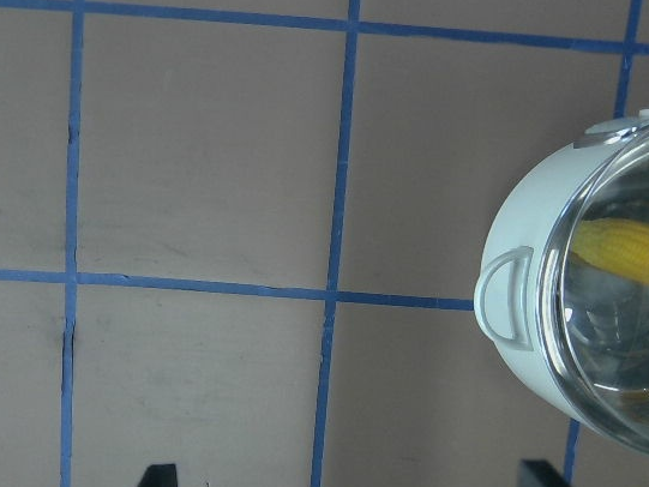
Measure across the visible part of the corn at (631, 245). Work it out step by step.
Actual span ≈ 4.2 cm
Endpoints: (623, 276), (639, 222)
Apparent span = √((639 - 623)² + (276 - 222)²) = 56 px
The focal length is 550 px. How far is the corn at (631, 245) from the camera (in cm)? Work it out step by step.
Distance = focal length × actual span / apparent span = 550 × 4.2 / 56 = 41.2 cm
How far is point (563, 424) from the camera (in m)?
0.521
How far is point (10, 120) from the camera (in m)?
0.492
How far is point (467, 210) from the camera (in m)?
0.499
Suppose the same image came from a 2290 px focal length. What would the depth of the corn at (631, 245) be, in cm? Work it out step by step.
Distance = focal length × actual span / apparent span = 2290 × 4.2 / 56 = 171.8 cm
